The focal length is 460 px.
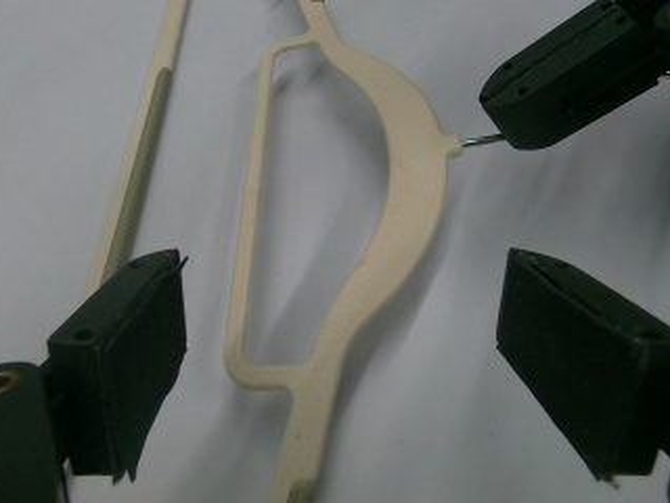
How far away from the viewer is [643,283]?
172 millimetres

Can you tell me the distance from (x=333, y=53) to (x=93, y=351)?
0.182 meters

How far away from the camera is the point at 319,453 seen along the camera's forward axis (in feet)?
0.430

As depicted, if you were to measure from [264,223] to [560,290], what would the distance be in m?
0.114

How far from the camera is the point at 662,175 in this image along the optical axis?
19.9 cm

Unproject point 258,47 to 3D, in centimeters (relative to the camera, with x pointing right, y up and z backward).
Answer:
(-3.9, 10.3, -22.7)

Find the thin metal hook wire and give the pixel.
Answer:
[476,139]

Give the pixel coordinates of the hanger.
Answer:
(405,177)

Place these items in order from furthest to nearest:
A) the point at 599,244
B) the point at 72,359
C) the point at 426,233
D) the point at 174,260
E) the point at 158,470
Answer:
the point at 599,244 > the point at 426,233 > the point at 158,470 > the point at 174,260 > the point at 72,359

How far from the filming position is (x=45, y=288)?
15.4 cm

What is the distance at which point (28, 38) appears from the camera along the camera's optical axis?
0.722 ft

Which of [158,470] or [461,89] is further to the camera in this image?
[461,89]

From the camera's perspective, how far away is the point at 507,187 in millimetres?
191

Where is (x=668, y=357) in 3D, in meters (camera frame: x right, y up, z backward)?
(0.046, -0.015, -0.066)

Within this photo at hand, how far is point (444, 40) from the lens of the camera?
0.237 metres

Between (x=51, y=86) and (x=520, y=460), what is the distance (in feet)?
0.803

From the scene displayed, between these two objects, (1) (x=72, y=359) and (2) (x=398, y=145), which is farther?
(2) (x=398, y=145)

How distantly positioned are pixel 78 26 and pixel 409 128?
0.610 ft

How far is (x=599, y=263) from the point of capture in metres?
0.176
